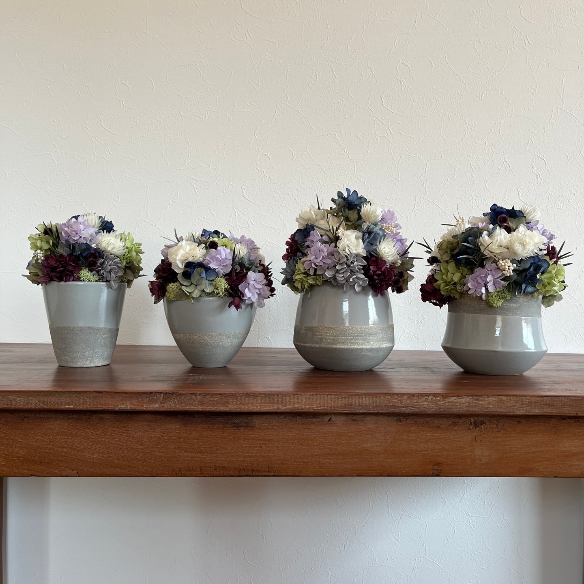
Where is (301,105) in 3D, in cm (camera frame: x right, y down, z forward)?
(2, -42, 107)

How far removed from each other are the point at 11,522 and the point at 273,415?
823mm

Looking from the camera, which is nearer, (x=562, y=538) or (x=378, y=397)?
(x=378, y=397)

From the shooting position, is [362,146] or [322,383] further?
[362,146]

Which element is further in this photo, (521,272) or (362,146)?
(362,146)

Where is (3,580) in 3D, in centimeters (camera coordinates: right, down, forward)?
(-62, 62, 102)

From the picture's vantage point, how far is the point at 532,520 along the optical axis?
106 centimetres

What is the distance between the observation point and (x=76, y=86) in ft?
3.52

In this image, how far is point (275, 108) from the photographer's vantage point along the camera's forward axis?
42.2 inches

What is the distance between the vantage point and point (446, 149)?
1070 mm

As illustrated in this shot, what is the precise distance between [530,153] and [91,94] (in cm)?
100

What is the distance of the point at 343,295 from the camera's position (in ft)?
2.52

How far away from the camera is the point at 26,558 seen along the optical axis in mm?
1049

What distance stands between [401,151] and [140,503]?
0.99m

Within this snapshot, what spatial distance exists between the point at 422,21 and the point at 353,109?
0.83 feet

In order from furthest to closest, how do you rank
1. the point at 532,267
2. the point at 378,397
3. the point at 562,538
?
the point at 562,538 → the point at 532,267 → the point at 378,397

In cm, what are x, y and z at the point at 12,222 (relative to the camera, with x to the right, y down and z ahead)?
(-63, -16, 106)

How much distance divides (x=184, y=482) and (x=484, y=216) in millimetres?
835

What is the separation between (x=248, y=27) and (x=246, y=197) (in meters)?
0.38

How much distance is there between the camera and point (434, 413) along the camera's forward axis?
0.59m

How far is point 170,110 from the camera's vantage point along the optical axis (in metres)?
1.07

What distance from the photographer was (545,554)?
1058 millimetres

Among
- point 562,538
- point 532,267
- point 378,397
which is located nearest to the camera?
point 378,397
